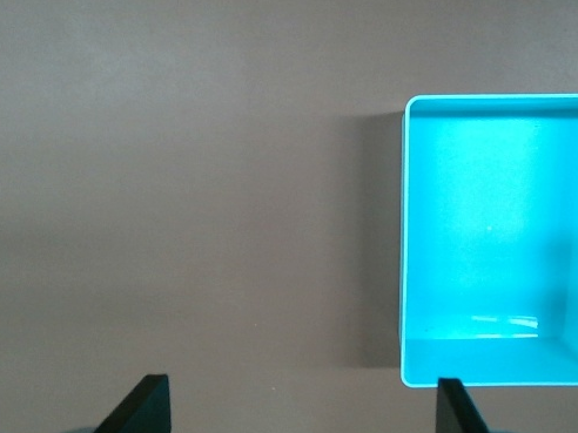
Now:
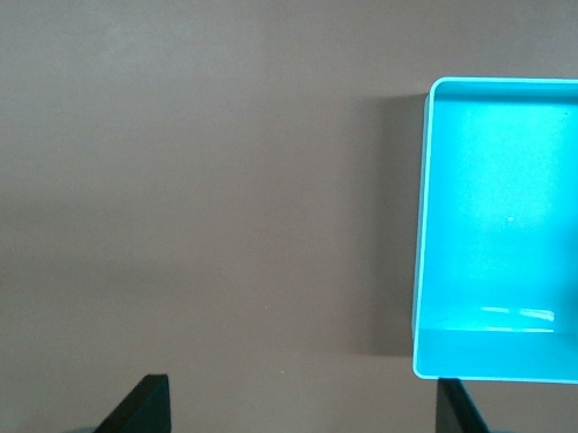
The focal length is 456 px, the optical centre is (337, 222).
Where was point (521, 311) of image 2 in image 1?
[504, 318]
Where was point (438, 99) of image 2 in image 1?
[414, 116]
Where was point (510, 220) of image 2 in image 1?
[489, 229]
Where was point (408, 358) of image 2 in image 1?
[396, 369]
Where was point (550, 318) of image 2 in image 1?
[533, 324]
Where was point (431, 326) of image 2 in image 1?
[418, 336]
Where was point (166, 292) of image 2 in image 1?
[155, 314]
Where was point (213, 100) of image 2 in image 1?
[197, 124]
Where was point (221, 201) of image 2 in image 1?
[208, 221]
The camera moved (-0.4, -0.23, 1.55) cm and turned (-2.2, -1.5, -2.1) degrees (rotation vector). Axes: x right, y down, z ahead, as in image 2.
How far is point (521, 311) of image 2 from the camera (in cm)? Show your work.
Match in image 1: (504, 318)
Lens distortion: small
With the camera's turn undone = (504, 318) rotated by (2.2, 1.5, 2.1) degrees = (513, 307)
Parallax in x = 513 - 521 = -8 px, too small to triangulate
Depth ≈ 58.1 cm
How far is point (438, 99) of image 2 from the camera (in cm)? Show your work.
Match in image 1: (414, 116)
Lens distortion: small
With the camera's turn undone = (414, 116) rotated by (2.2, 1.5, 2.1) degrees = (431, 100)
Parallax in x = 431 - 438 = -7 px, too small to triangulate
Depth ≈ 52.6 cm
